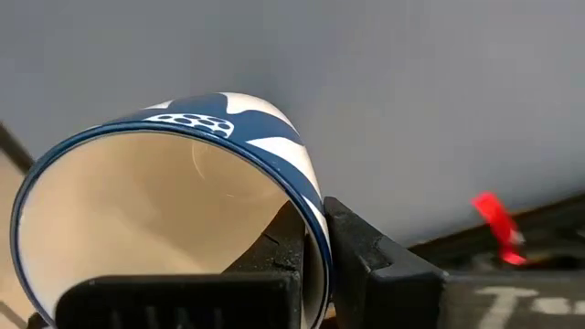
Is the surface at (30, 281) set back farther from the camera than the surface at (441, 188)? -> no
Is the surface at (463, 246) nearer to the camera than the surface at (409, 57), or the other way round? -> the surface at (409, 57)
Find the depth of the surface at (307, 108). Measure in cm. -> 18.8 cm
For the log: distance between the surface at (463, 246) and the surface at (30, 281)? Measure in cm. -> 23.9 cm
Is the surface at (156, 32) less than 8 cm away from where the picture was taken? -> no
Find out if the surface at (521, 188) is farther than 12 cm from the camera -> yes
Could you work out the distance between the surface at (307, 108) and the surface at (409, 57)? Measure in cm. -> 6.6 cm
